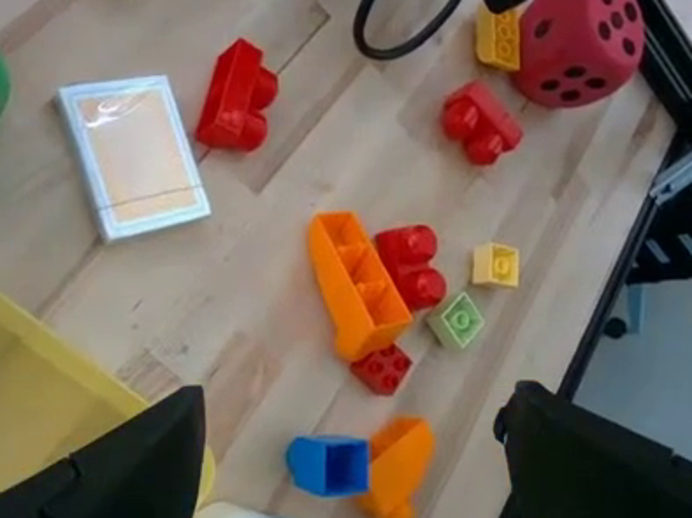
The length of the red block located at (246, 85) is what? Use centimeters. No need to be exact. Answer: 7 centimetres
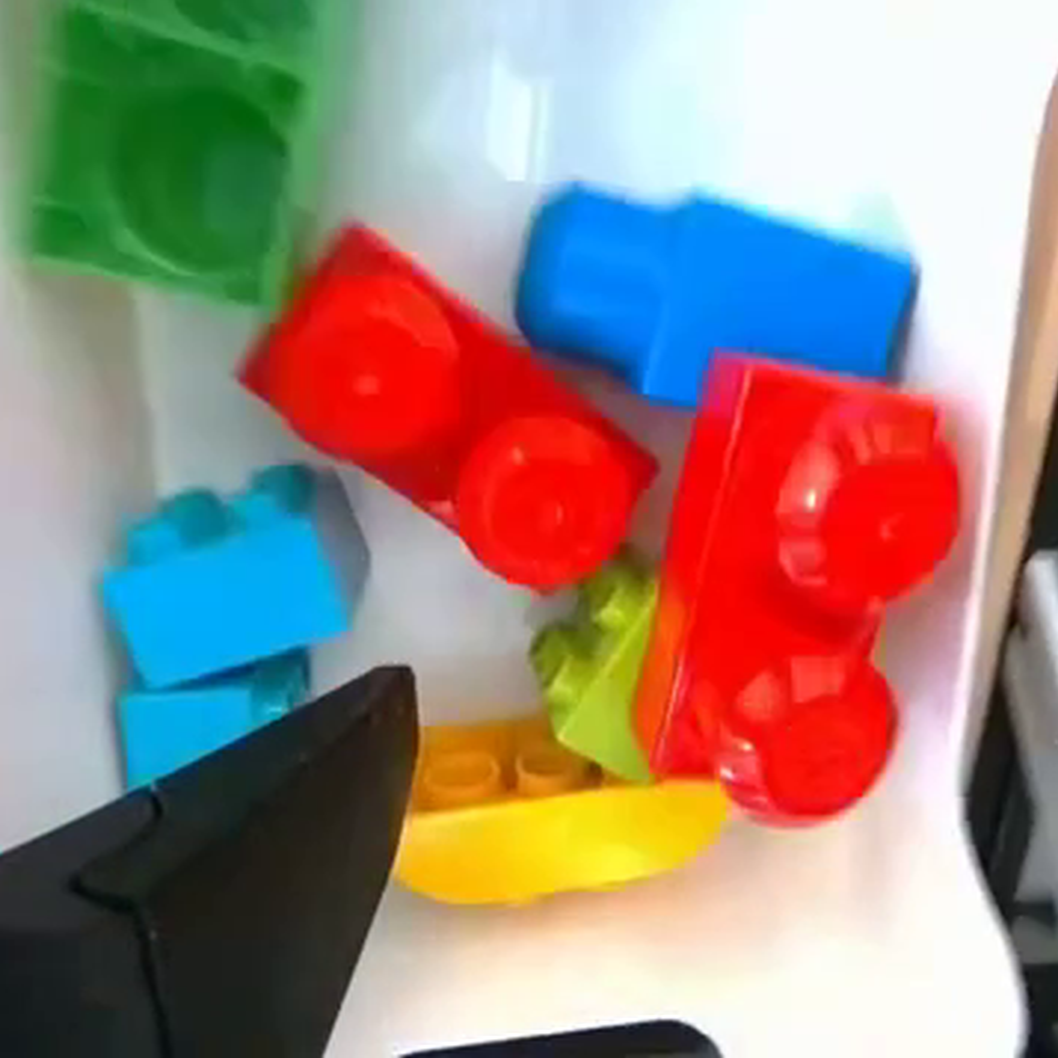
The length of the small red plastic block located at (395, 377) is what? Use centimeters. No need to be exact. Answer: 6 centimetres
